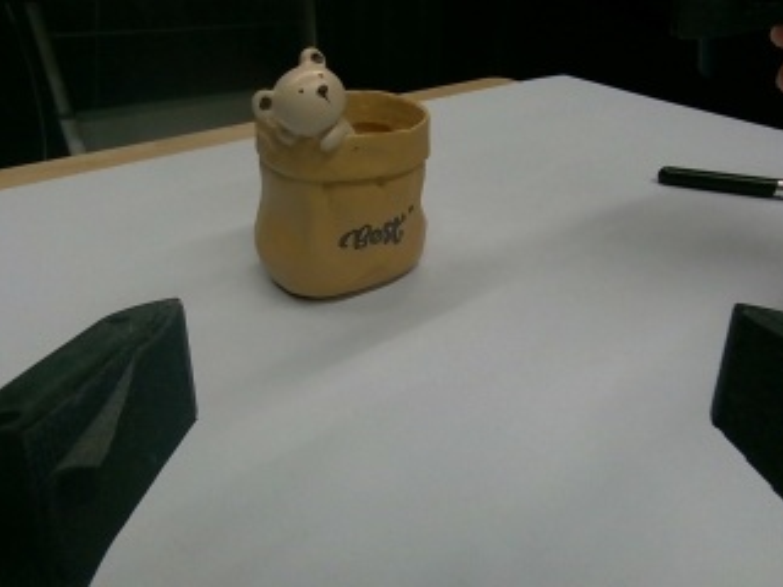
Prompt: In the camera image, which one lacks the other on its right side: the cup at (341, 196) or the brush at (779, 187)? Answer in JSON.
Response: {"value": "the brush"}

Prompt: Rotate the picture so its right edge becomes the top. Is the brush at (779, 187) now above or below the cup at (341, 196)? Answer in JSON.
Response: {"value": "above"}

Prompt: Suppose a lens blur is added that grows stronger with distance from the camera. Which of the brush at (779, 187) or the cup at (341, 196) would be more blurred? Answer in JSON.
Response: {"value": "the brush"}

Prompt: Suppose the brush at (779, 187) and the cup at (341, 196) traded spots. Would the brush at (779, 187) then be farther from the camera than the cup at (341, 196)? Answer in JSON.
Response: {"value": "no"}

